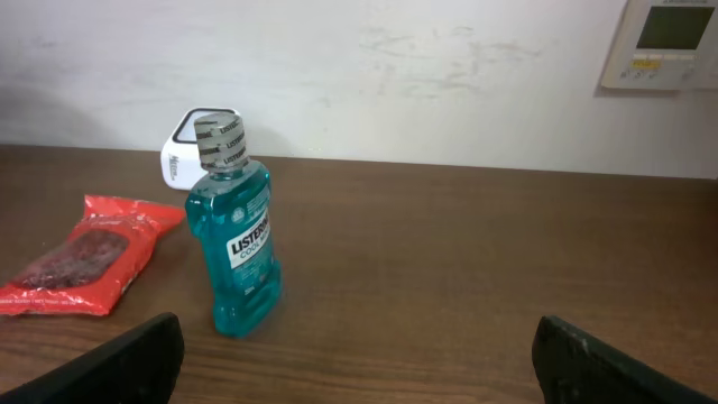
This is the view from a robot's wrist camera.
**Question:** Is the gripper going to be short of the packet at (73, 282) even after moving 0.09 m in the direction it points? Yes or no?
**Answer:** Yes.

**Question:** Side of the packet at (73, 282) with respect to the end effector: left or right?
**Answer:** Left.

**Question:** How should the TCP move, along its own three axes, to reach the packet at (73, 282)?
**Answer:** Left 0.243 m / down 0.120 m / forward 0.178 m.

